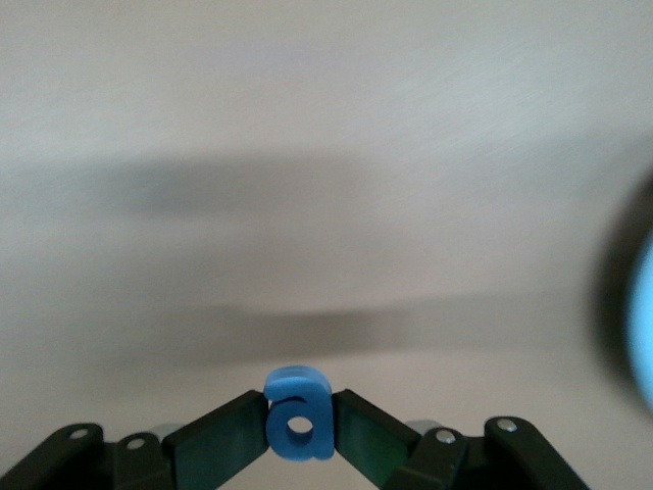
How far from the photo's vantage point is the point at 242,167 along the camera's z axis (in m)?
0.210

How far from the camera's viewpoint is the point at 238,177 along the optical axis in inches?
8.31

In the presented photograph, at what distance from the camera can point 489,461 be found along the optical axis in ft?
0.318

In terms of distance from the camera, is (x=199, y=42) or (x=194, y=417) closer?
(x=199, y=42)

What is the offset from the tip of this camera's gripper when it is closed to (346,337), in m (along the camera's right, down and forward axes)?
(0.021, -0.007, 0.068)

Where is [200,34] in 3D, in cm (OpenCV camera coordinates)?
(-6.4, -10.6, 19.5)

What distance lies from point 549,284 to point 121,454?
0.713ft

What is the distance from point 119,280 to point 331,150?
141 mm

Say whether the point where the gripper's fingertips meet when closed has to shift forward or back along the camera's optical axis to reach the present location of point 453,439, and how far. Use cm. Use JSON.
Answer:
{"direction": "back", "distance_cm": 5.7}

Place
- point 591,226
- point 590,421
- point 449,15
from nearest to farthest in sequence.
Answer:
point 449,15 < point 591,226 < point 590,421

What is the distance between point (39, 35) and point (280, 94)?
0.124 meters

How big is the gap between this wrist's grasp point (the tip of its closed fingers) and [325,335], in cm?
6.8

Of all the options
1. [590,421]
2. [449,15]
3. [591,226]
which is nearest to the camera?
[449,15]

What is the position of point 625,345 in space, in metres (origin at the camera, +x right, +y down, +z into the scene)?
(0.173, 0.058, 0.228)

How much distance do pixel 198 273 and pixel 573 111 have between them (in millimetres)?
218

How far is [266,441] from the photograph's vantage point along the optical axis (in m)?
0.140

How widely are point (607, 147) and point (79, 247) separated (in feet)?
0.958

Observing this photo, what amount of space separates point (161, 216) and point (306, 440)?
5.63 inches

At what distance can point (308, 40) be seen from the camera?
0.641ft

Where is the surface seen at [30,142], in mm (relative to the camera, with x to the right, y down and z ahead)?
(-159, -56, 209)

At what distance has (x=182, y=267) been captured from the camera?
22.3 centimetres

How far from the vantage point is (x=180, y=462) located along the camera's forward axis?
0.352ft

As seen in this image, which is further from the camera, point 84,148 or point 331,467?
point 331,467

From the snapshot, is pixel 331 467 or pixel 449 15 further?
pixel 331 467

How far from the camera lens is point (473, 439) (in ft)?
0.347

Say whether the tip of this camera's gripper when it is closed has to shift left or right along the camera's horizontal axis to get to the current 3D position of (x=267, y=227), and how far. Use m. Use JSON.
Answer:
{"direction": "left", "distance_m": 0.023}

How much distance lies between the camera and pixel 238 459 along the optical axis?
10.0 cm
